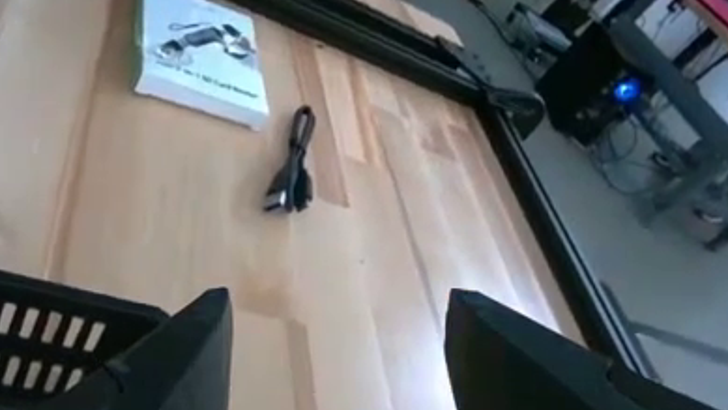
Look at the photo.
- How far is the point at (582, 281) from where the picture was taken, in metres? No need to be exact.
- That's 0.46 m.
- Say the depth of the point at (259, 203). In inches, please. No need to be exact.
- About 13 in.
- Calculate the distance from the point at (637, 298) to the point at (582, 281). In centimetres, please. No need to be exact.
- Best guess: 224 cm.
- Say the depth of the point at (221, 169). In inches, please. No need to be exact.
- Somewhere near 14 in.
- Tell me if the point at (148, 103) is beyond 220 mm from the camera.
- Yes
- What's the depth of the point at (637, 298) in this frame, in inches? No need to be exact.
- The camera is 98 in from the point at (637, 298).
